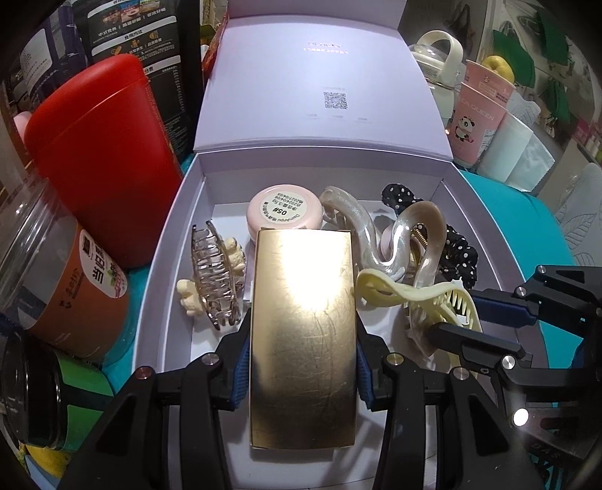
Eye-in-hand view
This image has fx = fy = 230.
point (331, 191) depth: 151 millimetres.
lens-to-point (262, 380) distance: 81 millimetres.
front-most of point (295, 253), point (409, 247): Point (295, 253).
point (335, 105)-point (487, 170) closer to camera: Point (335, 105).
